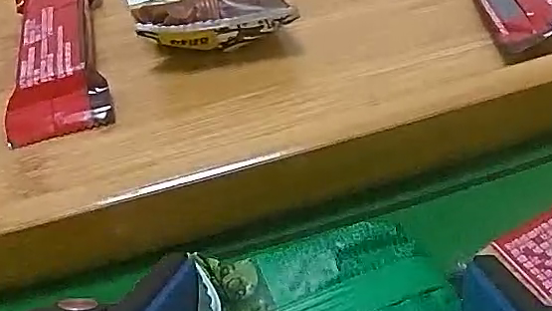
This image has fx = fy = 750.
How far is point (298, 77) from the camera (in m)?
0.251
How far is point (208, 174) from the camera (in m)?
0.187
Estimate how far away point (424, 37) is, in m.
0.264
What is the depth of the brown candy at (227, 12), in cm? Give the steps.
True size ≈ 5.5 cm
Opposite edges: (135, 26), (291, 4)
Apparent size = sqrt((291 - 135)^2 + (26 - 4)^2) = 158 px
Depth = focal length * true size / apparent size = 750 * 5.5 / 158 = 26.1 cm
